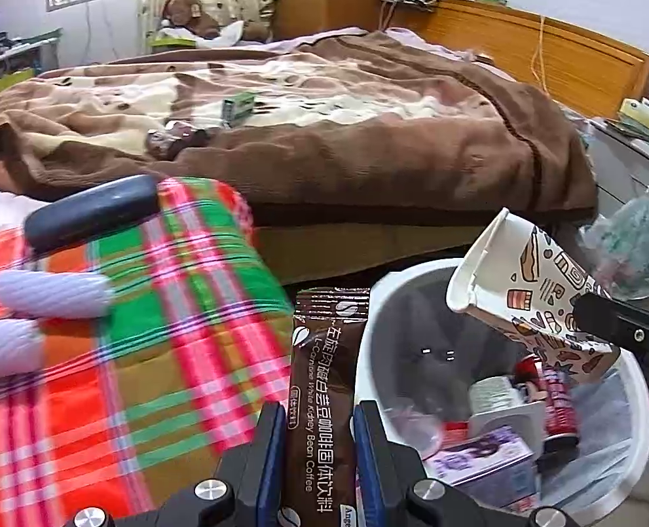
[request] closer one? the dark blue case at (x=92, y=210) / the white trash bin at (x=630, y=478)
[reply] The white trash bin.
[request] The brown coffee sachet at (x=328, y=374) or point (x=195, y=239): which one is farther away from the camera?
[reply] Point (x=195, y=239).
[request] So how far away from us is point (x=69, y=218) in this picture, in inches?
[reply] 12.8in.
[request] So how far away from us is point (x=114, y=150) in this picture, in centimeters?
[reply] 63.5cm.
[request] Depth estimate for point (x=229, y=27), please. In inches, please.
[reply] 82.9in.
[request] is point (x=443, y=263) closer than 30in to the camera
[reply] Yes.
